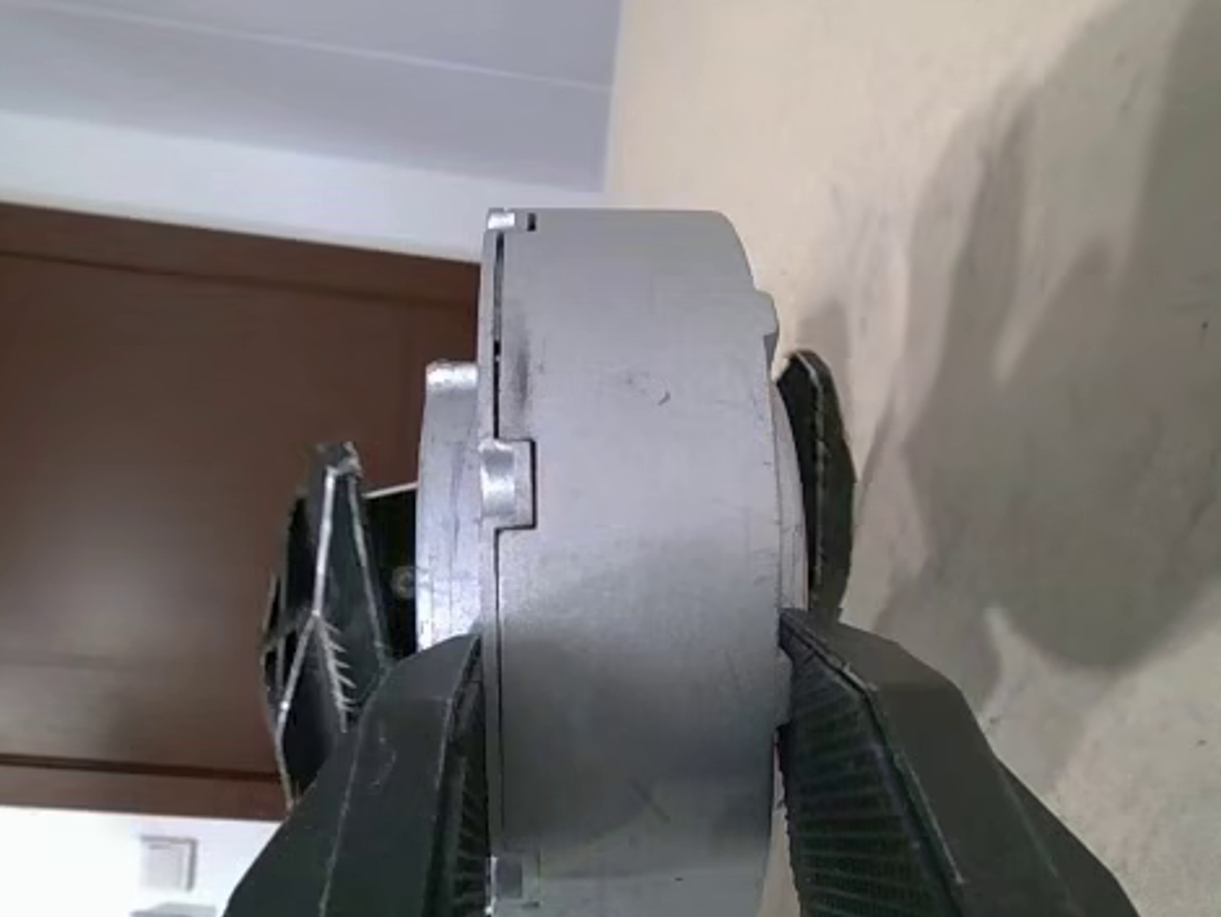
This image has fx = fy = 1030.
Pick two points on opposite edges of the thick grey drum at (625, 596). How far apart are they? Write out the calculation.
Actual size: about 4.0 cm
Edges: (416, 596), (804, 596)
Size in pixels = 804 - 416 = 388 px
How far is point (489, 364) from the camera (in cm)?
10.0
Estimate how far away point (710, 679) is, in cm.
9.1
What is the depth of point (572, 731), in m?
0.092
